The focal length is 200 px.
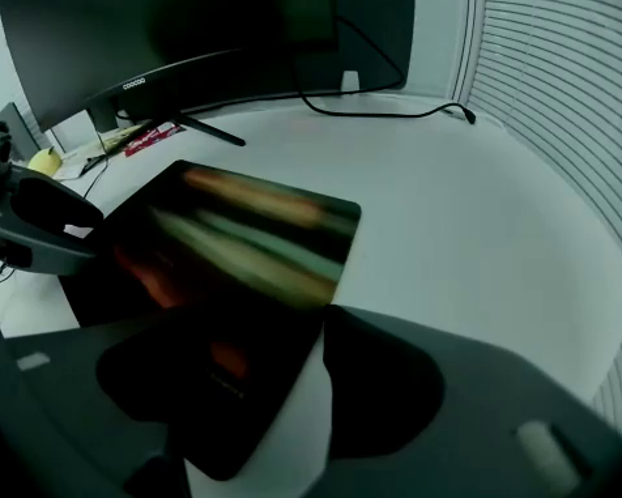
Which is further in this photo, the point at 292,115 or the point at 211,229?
the point at 292,115

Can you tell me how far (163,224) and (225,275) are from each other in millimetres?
89

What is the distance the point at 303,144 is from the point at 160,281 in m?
0.215

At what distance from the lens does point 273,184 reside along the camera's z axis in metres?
0.179

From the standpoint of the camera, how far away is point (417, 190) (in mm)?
185

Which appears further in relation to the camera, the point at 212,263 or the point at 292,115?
the point at 292,115

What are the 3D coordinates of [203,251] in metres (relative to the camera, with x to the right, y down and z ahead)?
(-0.081, 0.004, 0.136)

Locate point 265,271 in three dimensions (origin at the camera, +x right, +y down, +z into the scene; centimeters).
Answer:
(-2.7, 1.4, 12.0)

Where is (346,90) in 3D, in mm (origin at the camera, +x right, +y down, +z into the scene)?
(97, -349, 365)

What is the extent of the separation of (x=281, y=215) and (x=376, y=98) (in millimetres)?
407

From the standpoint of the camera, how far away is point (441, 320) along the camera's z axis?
11.9cm

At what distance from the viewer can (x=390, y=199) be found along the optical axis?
0.175m

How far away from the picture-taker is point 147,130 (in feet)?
0.752

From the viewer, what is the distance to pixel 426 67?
37.2cm

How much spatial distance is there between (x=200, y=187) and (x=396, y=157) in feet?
0.739

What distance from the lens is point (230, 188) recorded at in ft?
0.567

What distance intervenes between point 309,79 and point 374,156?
28.8 centimetres

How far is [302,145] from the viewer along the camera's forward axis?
22.3cm

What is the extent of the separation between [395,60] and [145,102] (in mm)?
563

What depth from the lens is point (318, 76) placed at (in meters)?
0.331

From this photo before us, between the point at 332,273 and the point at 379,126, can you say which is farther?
the point at 379,126
